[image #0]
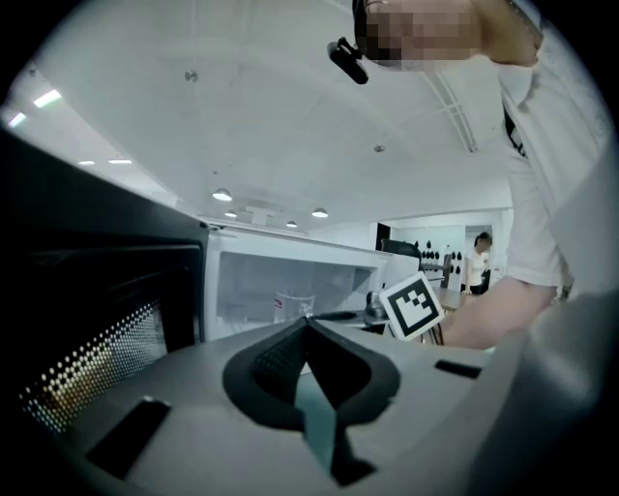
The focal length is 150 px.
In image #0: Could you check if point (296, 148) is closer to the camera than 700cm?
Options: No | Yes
Yes
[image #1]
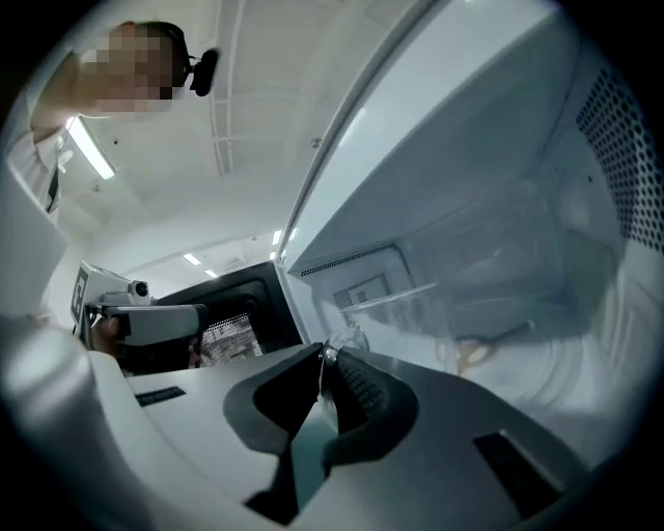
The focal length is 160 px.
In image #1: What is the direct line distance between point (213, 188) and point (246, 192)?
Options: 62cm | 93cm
62cm
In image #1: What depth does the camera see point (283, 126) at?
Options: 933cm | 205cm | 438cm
205cm
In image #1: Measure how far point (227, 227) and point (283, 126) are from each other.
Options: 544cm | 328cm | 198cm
198cm
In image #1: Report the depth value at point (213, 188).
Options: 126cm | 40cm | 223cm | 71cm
223cm
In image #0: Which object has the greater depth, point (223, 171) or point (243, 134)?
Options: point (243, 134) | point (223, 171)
point (223, 171)
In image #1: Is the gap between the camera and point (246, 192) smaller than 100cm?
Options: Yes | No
No
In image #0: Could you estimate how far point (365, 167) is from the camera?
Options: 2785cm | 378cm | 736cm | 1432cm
378cm
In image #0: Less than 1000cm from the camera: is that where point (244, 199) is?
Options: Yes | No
Yes
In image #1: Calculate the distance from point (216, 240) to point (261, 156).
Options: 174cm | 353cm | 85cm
174cm
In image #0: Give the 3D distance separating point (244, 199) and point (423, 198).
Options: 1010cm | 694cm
694cm
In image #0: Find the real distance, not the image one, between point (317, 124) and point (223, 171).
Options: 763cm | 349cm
349cm
